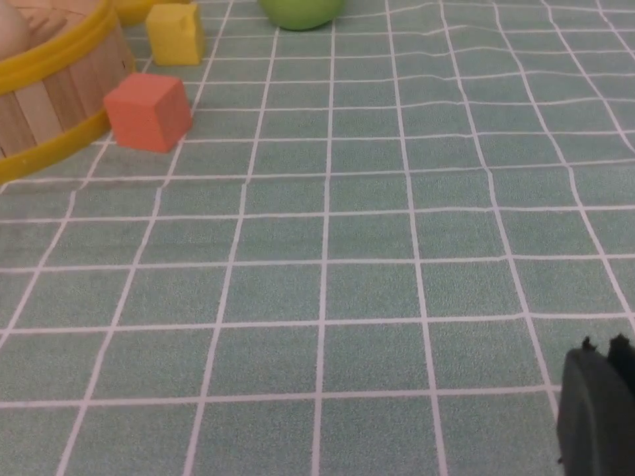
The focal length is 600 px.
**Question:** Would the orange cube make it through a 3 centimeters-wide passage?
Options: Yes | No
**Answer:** No

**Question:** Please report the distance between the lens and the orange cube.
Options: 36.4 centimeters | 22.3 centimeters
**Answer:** 36.4 centimeters

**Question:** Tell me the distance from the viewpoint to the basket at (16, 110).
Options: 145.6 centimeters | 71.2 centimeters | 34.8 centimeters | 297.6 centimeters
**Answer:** 34.8 centimeters

